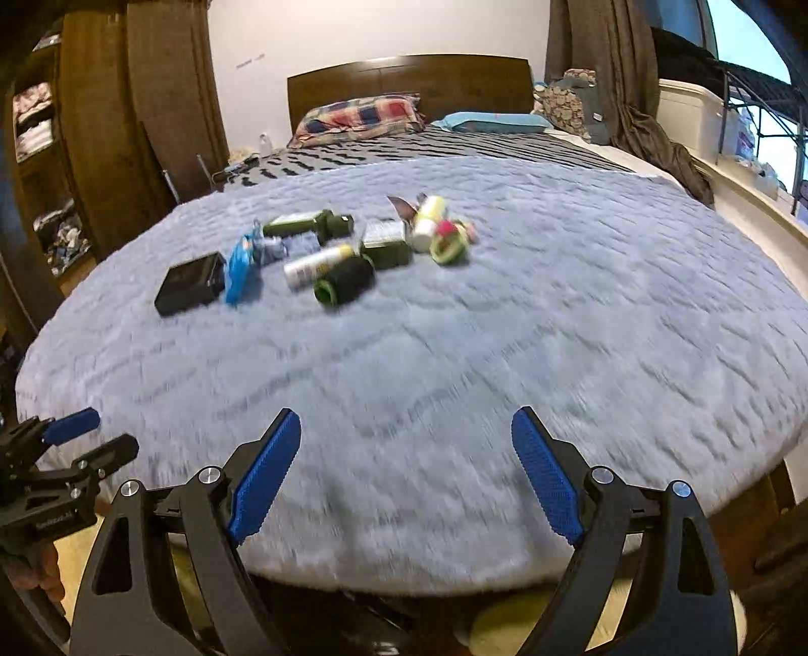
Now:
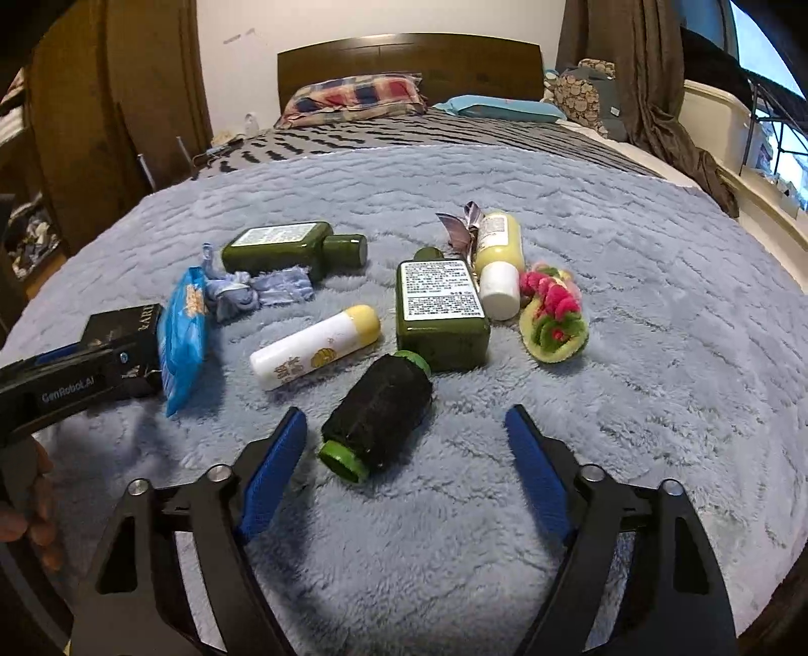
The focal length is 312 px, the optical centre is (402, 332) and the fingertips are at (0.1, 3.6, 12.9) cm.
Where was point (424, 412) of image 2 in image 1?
[369, 280]
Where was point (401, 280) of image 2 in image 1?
[365, 229]
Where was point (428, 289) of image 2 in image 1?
[379, 231]
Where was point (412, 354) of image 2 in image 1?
[365, 255]
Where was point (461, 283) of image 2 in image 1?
[396, 228]
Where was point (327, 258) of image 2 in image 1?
[329, 229]
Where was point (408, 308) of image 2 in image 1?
[366, 239]
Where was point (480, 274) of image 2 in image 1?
[414, 227]
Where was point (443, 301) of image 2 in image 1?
[385, 235]
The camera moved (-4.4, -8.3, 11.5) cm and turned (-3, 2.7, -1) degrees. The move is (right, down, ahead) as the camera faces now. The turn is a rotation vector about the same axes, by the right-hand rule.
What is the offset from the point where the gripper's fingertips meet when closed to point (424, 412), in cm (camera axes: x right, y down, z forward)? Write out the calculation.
Match in image 1: (369, 280)
Lens distortion: small
Corrected for the turn = (369, 280) rotated by (3, -2.7, 1) degrees = (355, 262)
Disparity in y = 262 − 412 = -150 px
Pixels from centre = 262 − 332 = -70 px
Depth = (focal length × move down − pixels from centre × move ahead) / disparity = (312 × (-8.3) − (-70) × 11.5) / (-150) = (-2589.6 − (-805)) / (-150) = -1784.6 / (-150) = 11.9 cm
Right of the camera ≈ 0.9 cm
Down from the camera ≈ 3.2 cm
From the fingertips = (right, down, depth) − fingertips = (0.9, 3.2, 11.9) − (0.1, 3.6, 12.9) = (0.8, -0.4, -1.0) cm
Between the fingers? yes
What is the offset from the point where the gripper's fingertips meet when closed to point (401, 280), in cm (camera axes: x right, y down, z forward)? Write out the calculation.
Match in image 1: (365, 229)
Lens distortion: too large to triangulate
Depth by eye ≈ 15.4 cm
Right of the camera = (x − centre x) × depth / focal length = (401 − 402) × 15.4 / 312 = 0.0 cm
Down from the camera = (y − centre y) × depth / focal length = (280 − 332) × 15.4 / 312 = -2.6 cm
From the fingertips = (right, down, depth) − fingertips = (0.0, -2.6, 15.4) − (0.1, 3.6, 12.9) = (-0.1, -6.2, 2.5) cm
Between the fingers? no
